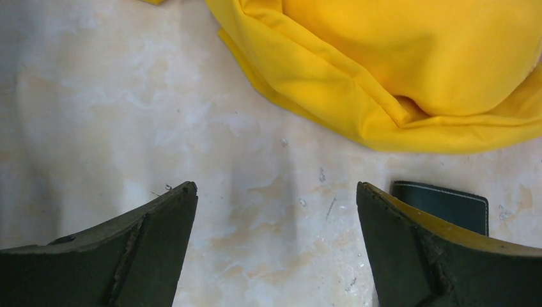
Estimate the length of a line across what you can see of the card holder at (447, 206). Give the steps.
Actual size ≈ 7.8 cm
Edge pixels: (392, 183), (488, 218)
Size in the image = √((488 - 392)² + (218 - 183)²) = 102 px
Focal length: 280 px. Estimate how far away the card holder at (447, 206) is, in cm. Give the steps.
Depth = focal length × actual size / size in the image = 280 × 7.8 / 102 = 21.4 cm
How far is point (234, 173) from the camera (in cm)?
20.3
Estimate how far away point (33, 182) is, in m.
0.186
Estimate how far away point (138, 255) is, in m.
0.087
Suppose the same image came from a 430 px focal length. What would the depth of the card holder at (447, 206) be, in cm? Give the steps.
Depth = focal length × actual size / size in the image = 430 × 7.8 / 102 = 32.9 cm
